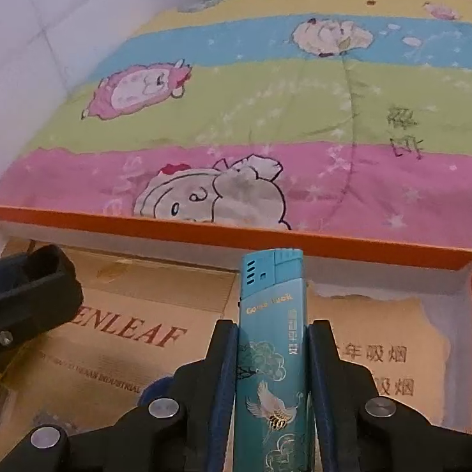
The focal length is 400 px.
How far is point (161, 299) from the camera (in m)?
0.188
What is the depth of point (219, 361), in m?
0.096
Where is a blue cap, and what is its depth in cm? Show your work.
Pixel: (263, 269)
Endpoints: (241, 278), (302, 255)
Span in pixels = sqrt((302 - 241)^2 + (278 - 255)^2) = 65 px
True span: about 2.2 cm
Depth = focal length * true span / span in pixels = 400 * 2.2 / 65 = 13.5 cm
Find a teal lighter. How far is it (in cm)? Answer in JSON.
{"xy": [270, 416], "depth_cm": 10.4}
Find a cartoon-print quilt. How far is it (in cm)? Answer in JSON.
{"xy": [352, 114], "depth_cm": 27.3}
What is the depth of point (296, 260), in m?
0.134
